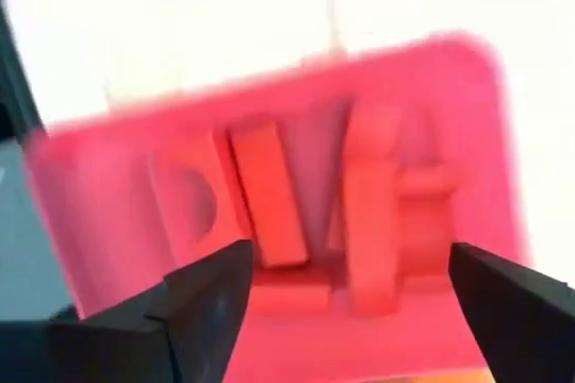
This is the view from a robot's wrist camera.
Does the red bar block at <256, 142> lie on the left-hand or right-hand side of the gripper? Looks like left.
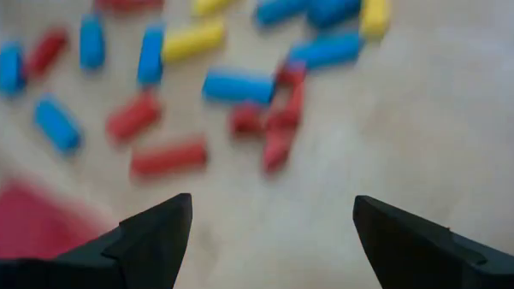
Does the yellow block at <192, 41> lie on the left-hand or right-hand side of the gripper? Looks like left.
